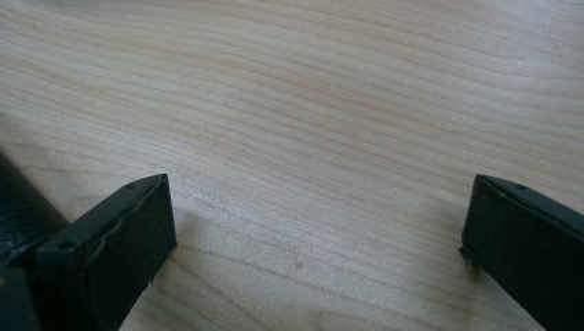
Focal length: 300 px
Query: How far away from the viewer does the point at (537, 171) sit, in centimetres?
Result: 10.5cm
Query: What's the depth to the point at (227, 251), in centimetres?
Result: 9.4cm
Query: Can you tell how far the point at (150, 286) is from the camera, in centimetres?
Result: 8.9cm
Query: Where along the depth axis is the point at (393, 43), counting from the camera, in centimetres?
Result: 13.5cm
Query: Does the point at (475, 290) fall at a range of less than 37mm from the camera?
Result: no
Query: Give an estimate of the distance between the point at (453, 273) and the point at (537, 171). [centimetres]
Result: 5.1cm
